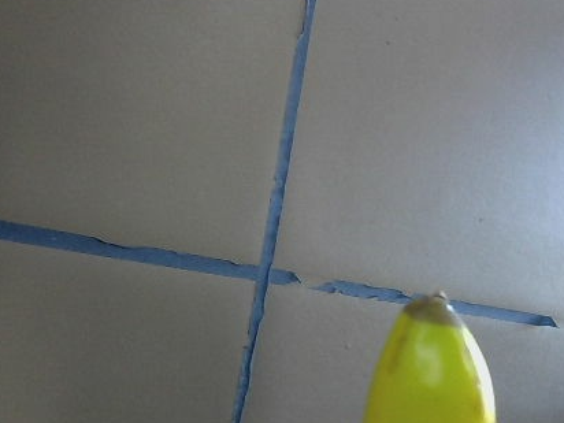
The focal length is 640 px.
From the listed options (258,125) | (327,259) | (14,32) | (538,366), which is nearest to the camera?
(14,32)

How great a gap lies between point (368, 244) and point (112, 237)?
19.0 centimetres

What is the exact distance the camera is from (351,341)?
458 millimetres

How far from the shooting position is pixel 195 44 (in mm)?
394

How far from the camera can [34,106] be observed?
344 mm

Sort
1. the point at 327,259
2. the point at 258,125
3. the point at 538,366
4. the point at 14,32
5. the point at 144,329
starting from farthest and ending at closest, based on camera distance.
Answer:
the point at 538,366 > the point at 327,259 > the point at 258,125 > the point at 144,329 > the point at 14,32

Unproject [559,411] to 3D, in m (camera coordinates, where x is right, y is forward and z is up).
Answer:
(0.262, 0.593, -0.189)

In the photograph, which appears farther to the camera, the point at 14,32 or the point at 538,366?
the point at 538,366

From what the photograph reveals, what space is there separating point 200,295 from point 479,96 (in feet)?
0.970

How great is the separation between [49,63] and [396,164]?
25.4 centimetres

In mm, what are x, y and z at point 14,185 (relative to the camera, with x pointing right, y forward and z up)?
(-141, 338, 14)

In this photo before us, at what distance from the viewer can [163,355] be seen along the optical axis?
0.382m

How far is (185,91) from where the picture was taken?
0.390 m

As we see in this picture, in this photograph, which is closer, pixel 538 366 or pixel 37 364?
pixel 37 364

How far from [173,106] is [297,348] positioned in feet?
0.593

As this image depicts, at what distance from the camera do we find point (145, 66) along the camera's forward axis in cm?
37.7

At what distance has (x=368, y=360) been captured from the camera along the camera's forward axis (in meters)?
0.468

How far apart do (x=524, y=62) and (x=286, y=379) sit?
35.3cm

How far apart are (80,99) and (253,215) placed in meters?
0.128

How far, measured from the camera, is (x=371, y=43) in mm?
470

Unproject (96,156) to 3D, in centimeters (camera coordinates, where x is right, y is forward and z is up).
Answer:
(-10.4, 36.1, 3.1)

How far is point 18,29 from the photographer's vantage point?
1.117 feet

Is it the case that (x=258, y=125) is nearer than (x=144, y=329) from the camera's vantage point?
No
